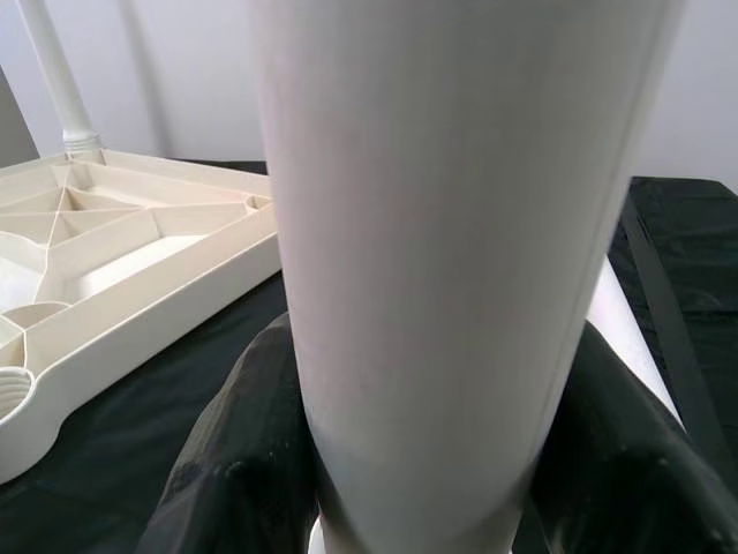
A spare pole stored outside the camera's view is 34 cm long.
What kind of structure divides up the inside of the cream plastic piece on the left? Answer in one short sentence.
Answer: Thin raised ribs divide it into open compartments.
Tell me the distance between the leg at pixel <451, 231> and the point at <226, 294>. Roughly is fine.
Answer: 32cm.
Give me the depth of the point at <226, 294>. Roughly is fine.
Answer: 35cm.
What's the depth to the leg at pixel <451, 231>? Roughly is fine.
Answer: 5cm.
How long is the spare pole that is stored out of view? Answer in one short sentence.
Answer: The spare pole is 34 cm long.
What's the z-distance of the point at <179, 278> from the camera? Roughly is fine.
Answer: 37cm.
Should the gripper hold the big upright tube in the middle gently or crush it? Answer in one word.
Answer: Gently
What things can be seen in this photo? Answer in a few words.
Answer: White tubes, cream plastic frame, dark gripper fingers, black fabric, pale wall
